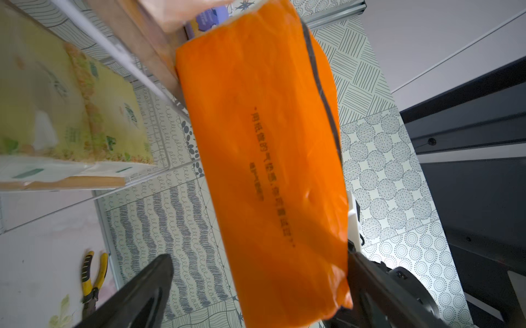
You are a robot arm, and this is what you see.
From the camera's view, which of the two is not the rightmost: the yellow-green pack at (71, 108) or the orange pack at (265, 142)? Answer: the yellow-green pack
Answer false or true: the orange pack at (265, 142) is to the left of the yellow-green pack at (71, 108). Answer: false
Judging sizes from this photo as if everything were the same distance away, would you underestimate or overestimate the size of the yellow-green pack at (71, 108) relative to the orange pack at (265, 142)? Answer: underestimate
